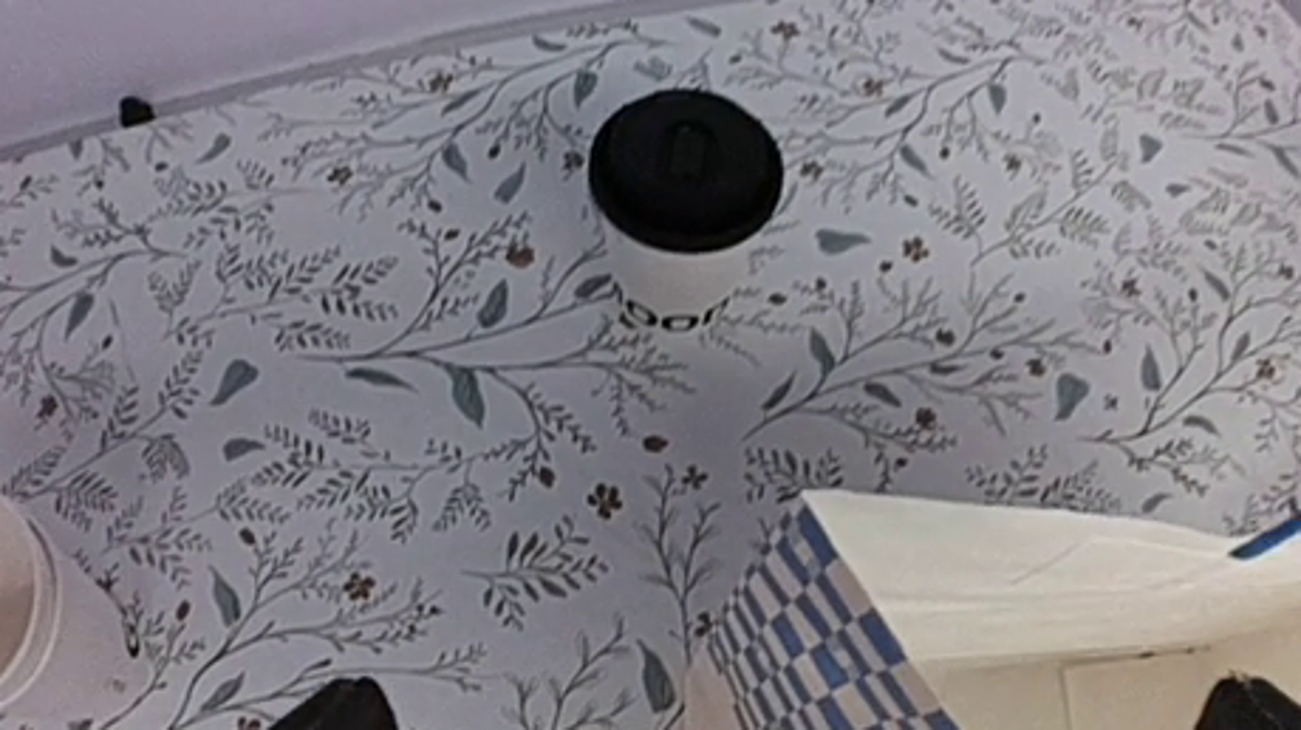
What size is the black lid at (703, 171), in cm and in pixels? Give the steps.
Actual span ~ 8.7 cm
Edges: (589, 171), (782, 171)
Span in the image = 782 - 589 = 193 px
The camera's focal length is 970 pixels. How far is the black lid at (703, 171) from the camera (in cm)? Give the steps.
Distance from the camera = focal length * actual span / span in the image = 970 * 8.7 / 193 = 43.7 cm
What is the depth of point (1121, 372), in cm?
54.8
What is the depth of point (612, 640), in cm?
41.5
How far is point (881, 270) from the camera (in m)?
0.559
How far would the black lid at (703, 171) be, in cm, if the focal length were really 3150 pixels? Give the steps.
Distance from the camera = focal length * actual span / span in the image = 3150 * 8.7 / 193 = 142.0 cm
